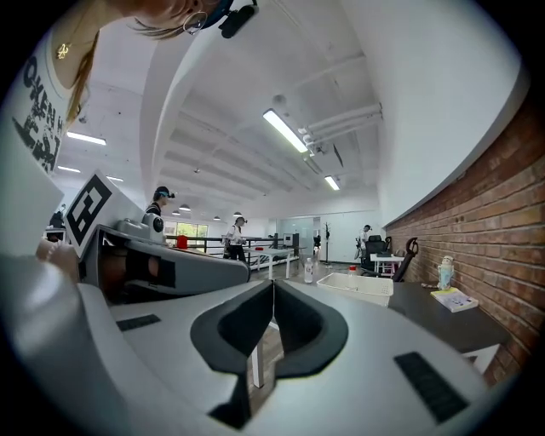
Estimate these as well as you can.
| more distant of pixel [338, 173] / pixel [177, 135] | Pixel [338, 173] |
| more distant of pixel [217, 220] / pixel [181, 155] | Pixel [217, 220] |
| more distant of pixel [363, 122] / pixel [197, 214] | Pixel [197, 214] |
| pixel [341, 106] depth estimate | 5.2ft |
